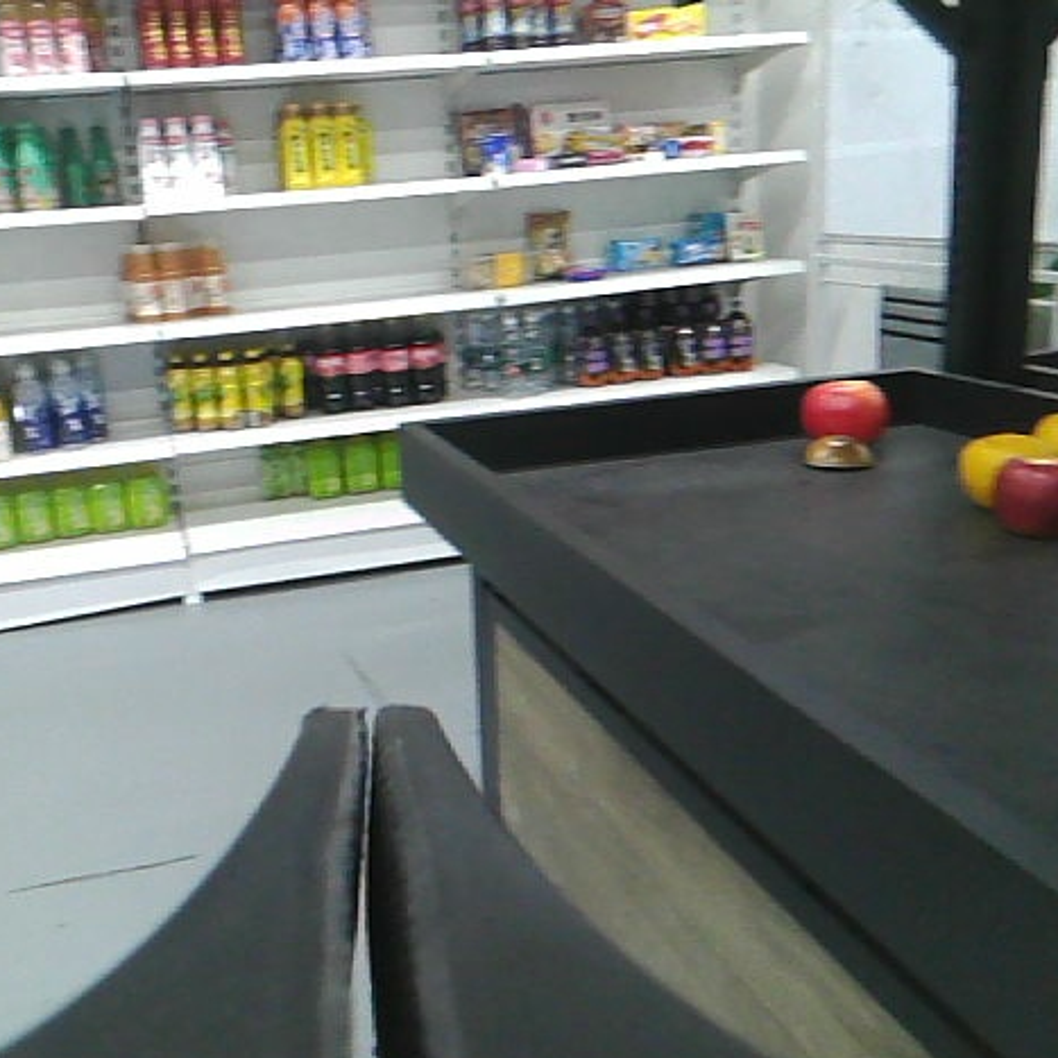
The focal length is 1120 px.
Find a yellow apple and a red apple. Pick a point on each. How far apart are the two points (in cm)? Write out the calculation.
Yellow apple: pixel (984, 454), depth ≈ 110.6 cm
Red apple: pixel (852, 406), depth ≈ 132.5 cm
Gap in the image plane ≈ 7.5 cm
Depth gap = 132.5 - 110.6 = 21.9 cm
Distance = √(gap in the image plane² + depth gap²) = √(7.5² + 21.9²) = 23.1 cm
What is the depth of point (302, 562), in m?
2.985
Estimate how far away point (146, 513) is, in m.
3.056
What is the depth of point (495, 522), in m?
1.067
